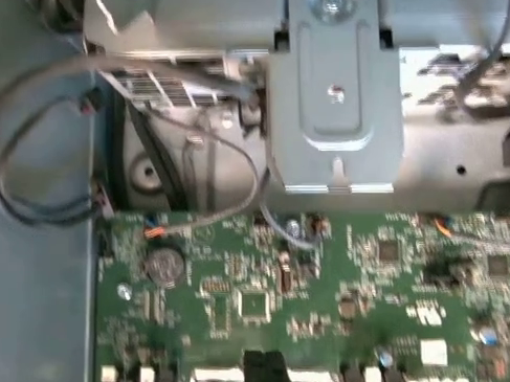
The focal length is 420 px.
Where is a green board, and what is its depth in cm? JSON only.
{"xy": [358, 300], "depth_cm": 22.5}
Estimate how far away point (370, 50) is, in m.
0.153
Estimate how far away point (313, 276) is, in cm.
22.7
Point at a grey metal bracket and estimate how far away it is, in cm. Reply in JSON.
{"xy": [333, 96], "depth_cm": 15.2}
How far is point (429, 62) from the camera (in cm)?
16.8
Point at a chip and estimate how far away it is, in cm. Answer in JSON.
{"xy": [389, 248], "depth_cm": 22.6}
